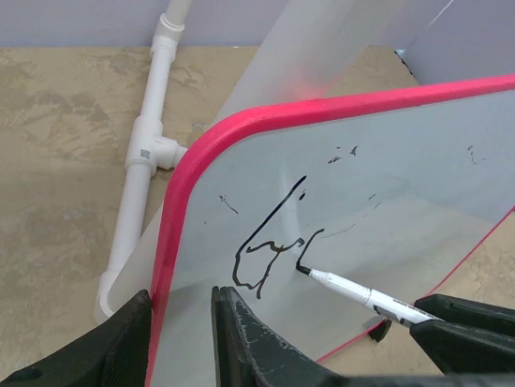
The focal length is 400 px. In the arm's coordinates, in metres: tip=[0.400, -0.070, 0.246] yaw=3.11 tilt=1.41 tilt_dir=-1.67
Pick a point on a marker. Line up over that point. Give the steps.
Marker: pixel (391, 308)
Spot straight below the gripper: (187, 294)
Gap right in the picture ~ 0.099 m
Gap up in the picture ~ 0.008 m (as if seen from straight overhead; perspective puts the point's pixel below the landing spot)
Picture right, in the arm's axes = (cos(yaw), sin(yaw)) = (cos(3.11), sin(3.11)) = (-1.000, 0.032)
Picture up, in the arm's axes = (-sin(yaw), cos(yaw)) = (-0.032, -1.000)
Move = gap right * picture right + gap up * picture up = 0.099 * (-1.000, 0.032) + 0.008 * (-0.032, -1.000) = (-0.099, -0.005) m
Goal = tip + move = (0.400, -0.070) + (-0.099, -0.005) = (0.301, -0.075) m
Length of the move = sqrt((-0.099)**2 + (-0.005)**2) = 0.099 m
Lined up before moving (within 0.02 m)? 0.099 >= 0.02, so no
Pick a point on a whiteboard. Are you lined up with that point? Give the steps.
Whiteboard: pixel (391, 172)
Spot straight below the gripper: (187, 294)
Gap right in the picture ~ 0.083 m
Gap up in the picture ~ 0.057 m
Picture right, in the arm's axes = (cos(yaw), sin(yaw)) = (cos(3.11), sin(3.11)) = (-1.000, 0.032)
Picture up, in the arm's axes = (-sin(yaw), cos(yaw)) = (-0.032, -1.000)
Move = gap right * picture right + gap up * picture up = 0.083 * (-1.000, 0.032) + 0.057 * (-0.032, -1.000) = (-0.085, -0.054) m
Goal = tip + move = (0.400, -0.070) + (-0.085, -0.054) = (0.315, -0.124) m
Length of the move = sqrt((-0.085)**2 + (-0.054)**2) = 0.101 m
Lined up (within 0.02 m)? 0.101 >= 0.02, so no
